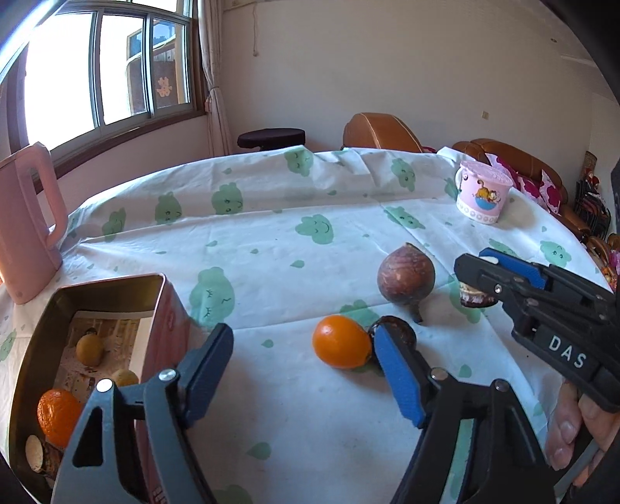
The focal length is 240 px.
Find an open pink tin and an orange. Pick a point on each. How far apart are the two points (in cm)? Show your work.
Open pink tin: pixel (154, 279), depth: about 15.2 cm
Orange: pixel (341, 341), depth: about 13.6 cm
Difference in the image plane: about 13.9 cm
Depth difference = 15.2 - 13.6 = 1.6 cm
Straight-line distance = sqrt(difference in the image plane^2 + depth difference^2) = sqrt(13.9^2 + 1.6^2) = 14.0 cm
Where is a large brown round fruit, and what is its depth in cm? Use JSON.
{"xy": [406, 277], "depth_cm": 16.3}
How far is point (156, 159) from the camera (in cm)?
128.2
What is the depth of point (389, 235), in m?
0.267
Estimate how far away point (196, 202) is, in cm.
30.0
